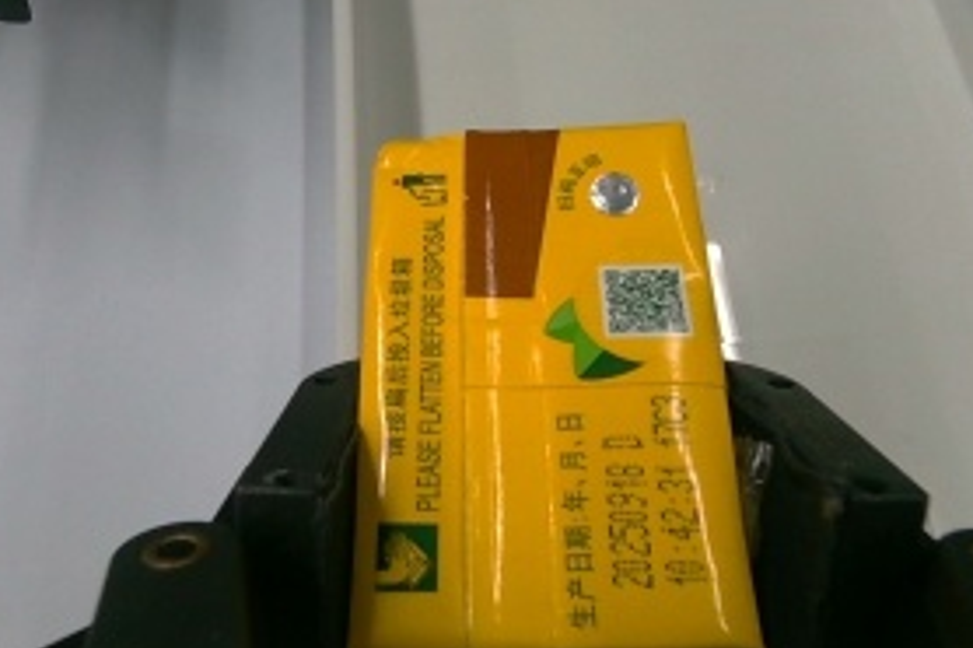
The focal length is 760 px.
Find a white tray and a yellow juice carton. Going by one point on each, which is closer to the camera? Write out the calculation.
White tray: at (957, 194), depth ≈ 21.9 cm
Yellow juice carton: at (547, 537), depth ≈ 7.3 cm
Depths: 7.3 < 21.9
Answer: yellow juice carton
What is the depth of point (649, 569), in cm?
7.2
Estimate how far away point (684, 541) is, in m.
0.072
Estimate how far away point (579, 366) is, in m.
0.079
